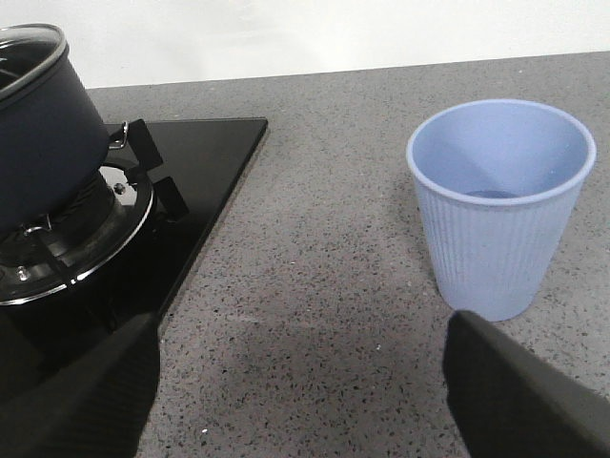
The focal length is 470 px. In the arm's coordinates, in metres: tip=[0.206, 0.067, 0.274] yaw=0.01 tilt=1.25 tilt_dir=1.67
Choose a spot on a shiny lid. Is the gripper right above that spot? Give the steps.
Shiny lid: pixel (30, 47)
Where the gripper would land: below the picture
Gap right in the picture ≈ -0.194 m
Gap up in the picture ≈ 0.275 m
Picture right, in the arm's axes = (cos(yaw), sin(yaw)) = (cos(0.01), sin(0.01)) = (1.000, 0.010)
Picture up, in the arm's axes = (-sin(yaw), cos(yaw)) = (-0.010, 1.000)
Move = gap right * picture right + gap up * picture up = -0.194 * (1.000, 0.010) + 0.275 * (-0.010, 1.000) = (-0.197, 0.273) m
Goal = tip + move = (0.206, 0.067) + (-0.197, 0.273) = (0.009, 0.340) m
Length of the move = sqrt((-0.197)^2 + 0.273^2) = 0.337 m
Lined up (within 0.02 m)? 0.337 >= 0.02, so no
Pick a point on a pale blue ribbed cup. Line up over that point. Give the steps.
Pale blue ribbed cup: pixel (500, 167)
Where the gripper would land: below the picture
Gap right in the picture ≈ 0.097 m
Gap up in the picture ≈ 0.154 m
Picture right, in the arm's axes = (cos(yaw), sin(yaw)) = (cos(0.01), sin(0.01)) = (1.000, 0.010)
Picture up, in the arm's axes = (-sin(yaw), cos(yaw)) = (-0.010, 1.000)
Move = gap right * picture right + gap up * picture up = 0.097 * (1.000, 0.010) + 0.154 * (-0.010, 1.000) = (0.095, 0.155) m
Goal = tip + move = (0.206, 0.067) + (0.095, 0.155) = (0.301, 0.222) m
Length of the move = sqrt(0.095^2 + 0.155^2) = 0.182 m
Lined up before moving (within 0.02 m)? 0.182 >= 0.02, so no
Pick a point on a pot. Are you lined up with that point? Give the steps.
Pot: pixel (53, 134)
Where the gripper would land: below the picture
Gap right in the picture ≈ -0.177 m
Gap up in the picture ≈ 0.214 m
Picture right, in the arm's axes = (cos(yaw), sin(yaw)) = (cos(0.01), sin(0.01)) = (1.000, 0.010)
Picture up, in the arm's axes = (-sin(yaw), cos(yaw)) = (-0.010, 1.000)
Move = gap right * picture right + gap up * picture up = -0.177 * (1.000, 0.010) + 0.214 * (-0.010, 1.000) = (-0.179, 0.212) m
Goal = tip + move = (0.206, 0.067) + (-0.179, 0.212) = (0.027, 0.279) m
Length of the move = sqrt((-0.179)^2 + 0.212^2) = 0.277 m
Lined up (within 0.02 m)? 0.277 >= 0.02, so no
